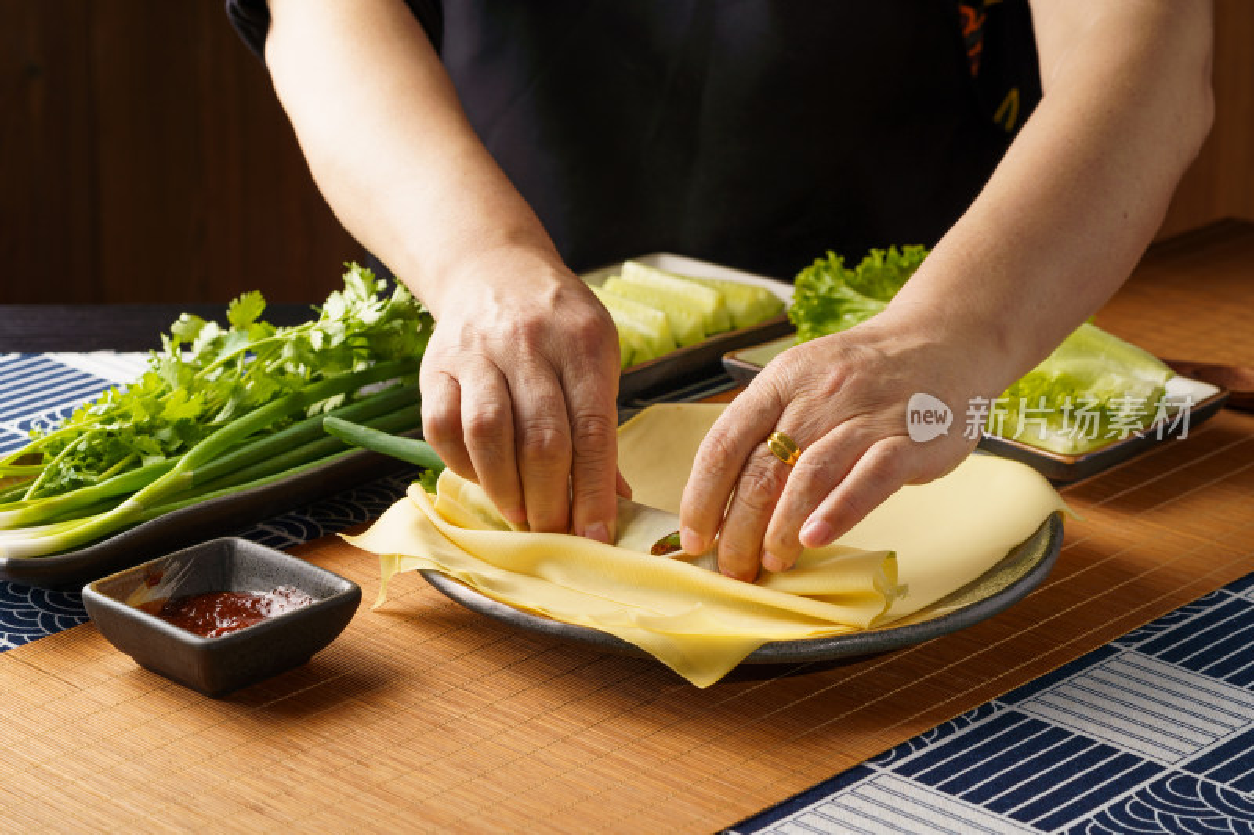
distance camera to the dark bowl at (231, 647) ... 88cm.
camera range to the yellow dried tofu sheet at (685, 586) ... 90cm.
viewer distance to the round dark ceramic plate at (836, 646) ... 86cm.
point (137, 538)/the curly green lettuce at (1033, 403) farther from lens ... The curly green lettuce at (1033, 403).
sensor-to-point (955, 425) distance ... 95cm.
more remote of point (814, 415) and point (372, 18) ... Point (372, 18).
